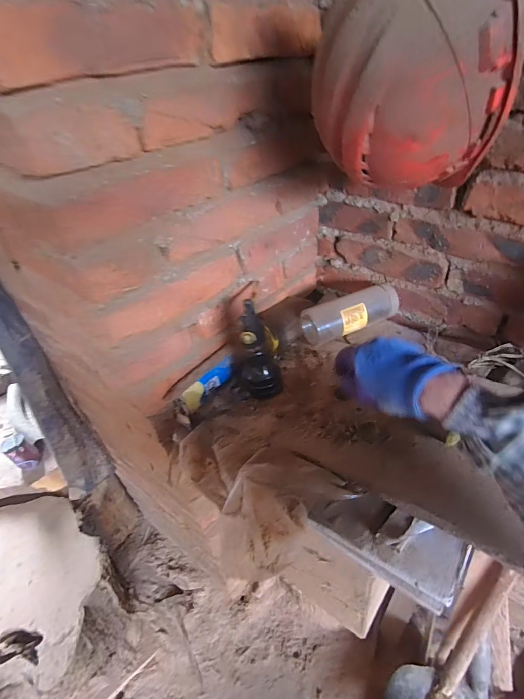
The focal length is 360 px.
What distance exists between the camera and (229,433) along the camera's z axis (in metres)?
0.585

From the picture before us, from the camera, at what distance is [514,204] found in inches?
21.96

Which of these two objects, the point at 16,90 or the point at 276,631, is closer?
the point at 16,90

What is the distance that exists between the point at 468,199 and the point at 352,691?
1428 millimetres

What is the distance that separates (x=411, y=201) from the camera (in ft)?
2.179

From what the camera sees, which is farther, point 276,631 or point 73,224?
point 276,631

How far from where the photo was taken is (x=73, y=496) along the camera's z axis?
1031 millimetres

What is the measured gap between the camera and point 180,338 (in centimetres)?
60.7

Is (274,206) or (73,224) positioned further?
(274,206)

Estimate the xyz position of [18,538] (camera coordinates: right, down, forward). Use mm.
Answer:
(-690, 545, 1029)

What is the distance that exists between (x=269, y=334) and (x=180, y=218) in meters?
0.251

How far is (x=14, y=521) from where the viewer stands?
1.075 m

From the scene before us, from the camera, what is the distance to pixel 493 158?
0.554m

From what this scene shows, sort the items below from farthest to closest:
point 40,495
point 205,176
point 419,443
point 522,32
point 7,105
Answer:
point 40,495, point 205,176, point 419,443, point 7,105, point 522,32

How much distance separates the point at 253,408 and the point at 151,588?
115.8 cm

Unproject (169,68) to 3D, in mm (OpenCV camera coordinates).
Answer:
(-103, -318, 461)

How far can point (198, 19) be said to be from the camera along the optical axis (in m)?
0.466

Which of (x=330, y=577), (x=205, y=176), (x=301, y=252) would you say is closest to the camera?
(x=205, y=176)

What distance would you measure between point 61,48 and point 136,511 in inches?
59.59

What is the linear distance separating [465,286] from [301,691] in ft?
4.348

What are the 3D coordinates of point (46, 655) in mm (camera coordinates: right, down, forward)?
(-484, 694, 783)

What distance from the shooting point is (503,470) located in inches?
12.03

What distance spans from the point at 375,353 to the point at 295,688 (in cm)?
130.4
